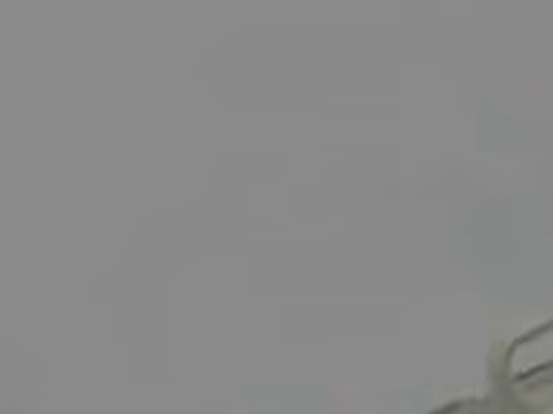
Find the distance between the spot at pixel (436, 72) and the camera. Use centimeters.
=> 72.1
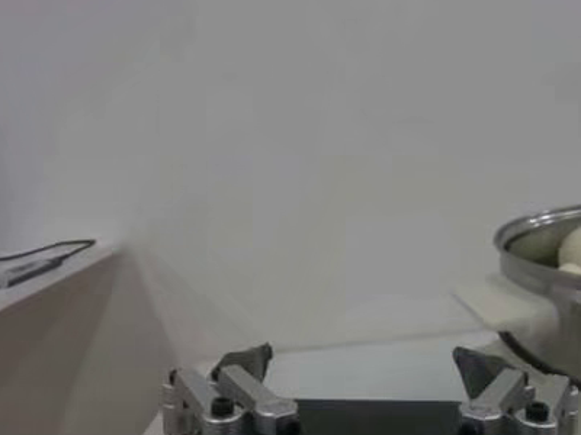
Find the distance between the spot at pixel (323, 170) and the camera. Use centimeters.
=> 68.2
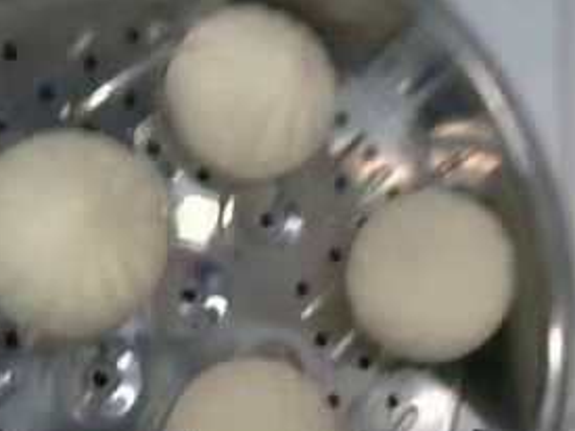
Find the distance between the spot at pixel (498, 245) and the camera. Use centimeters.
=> 29.1
